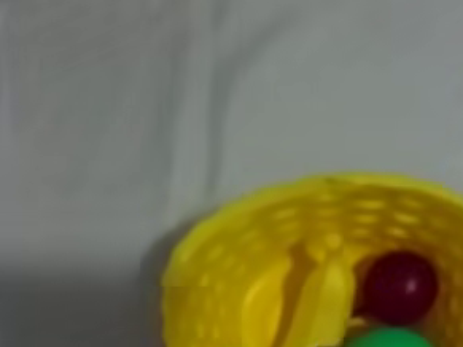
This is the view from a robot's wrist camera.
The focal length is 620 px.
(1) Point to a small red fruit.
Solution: (400, 288)
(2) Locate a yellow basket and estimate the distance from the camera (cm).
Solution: (210, 277), 36.7 centimetres
